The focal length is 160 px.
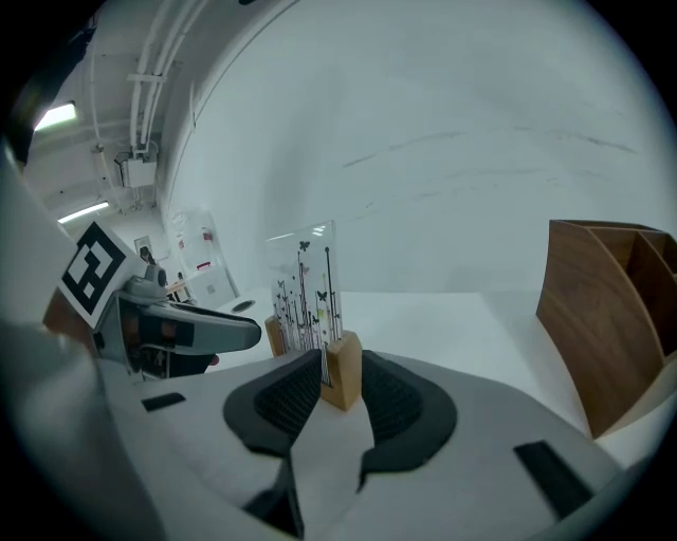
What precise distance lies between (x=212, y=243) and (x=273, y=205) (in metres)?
0.810

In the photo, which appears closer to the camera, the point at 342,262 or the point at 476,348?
the point at 476,348

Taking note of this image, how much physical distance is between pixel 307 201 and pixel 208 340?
52.7 cm

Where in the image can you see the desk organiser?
(609,317)

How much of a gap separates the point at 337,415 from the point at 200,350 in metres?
0.124

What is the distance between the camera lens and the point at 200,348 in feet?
0.309

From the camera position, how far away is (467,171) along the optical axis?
0.284 meters

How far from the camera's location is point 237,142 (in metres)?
0.600

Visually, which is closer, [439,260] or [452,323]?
[452,323]

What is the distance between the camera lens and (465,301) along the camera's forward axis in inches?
8.11

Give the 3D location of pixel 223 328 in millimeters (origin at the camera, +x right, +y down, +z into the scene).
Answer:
(-95, 47, 109)

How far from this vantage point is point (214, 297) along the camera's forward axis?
99.2 centimetres

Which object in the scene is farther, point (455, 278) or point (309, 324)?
point (455, 278)

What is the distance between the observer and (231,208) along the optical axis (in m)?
0.799

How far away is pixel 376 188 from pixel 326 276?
0.392 meters

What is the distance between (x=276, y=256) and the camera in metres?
0.129

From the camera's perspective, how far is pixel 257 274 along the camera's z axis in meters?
0.864

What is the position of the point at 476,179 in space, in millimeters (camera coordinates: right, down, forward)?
(320, -216, 279)
